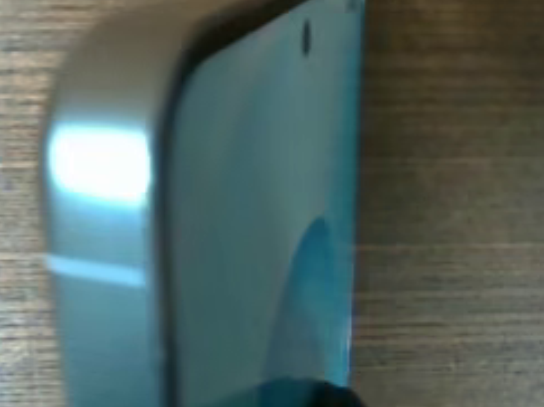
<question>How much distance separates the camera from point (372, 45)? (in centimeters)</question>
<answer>I'd say 10.5 cm.</answer>
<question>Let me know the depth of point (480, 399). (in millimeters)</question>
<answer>132 mm, roughly.</answer>
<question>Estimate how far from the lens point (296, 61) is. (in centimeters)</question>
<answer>Point (296, 61) sits about 7.0 cm away.</answer>
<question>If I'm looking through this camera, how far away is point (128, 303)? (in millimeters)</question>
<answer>45 mm or so.</answer>
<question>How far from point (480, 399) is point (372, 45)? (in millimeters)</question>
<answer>That's roughly 68 mm.</answer>
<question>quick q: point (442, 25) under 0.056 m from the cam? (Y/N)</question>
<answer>N.</answer>
